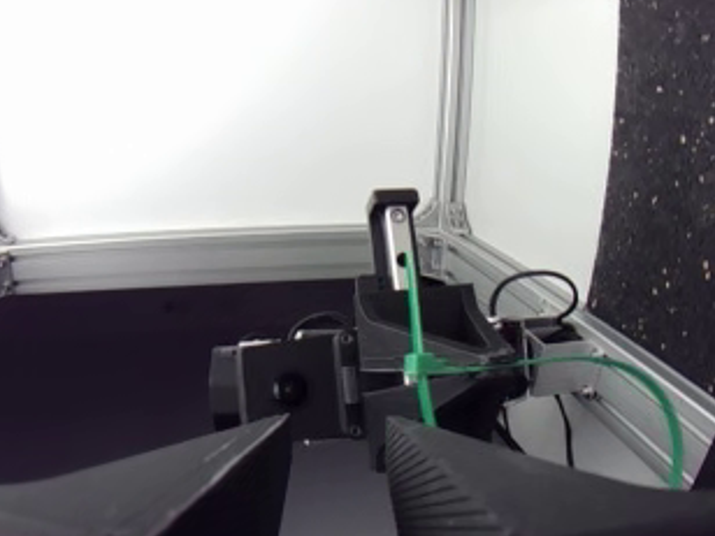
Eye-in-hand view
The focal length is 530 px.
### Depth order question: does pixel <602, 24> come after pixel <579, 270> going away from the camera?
No

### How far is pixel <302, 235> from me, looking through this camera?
Roughly 78.6 cm.

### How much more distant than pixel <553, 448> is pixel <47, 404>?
Approximately 104.0 cm.

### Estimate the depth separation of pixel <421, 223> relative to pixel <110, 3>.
19.6 cm, approximately.

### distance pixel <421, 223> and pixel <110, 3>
~59.5 cm

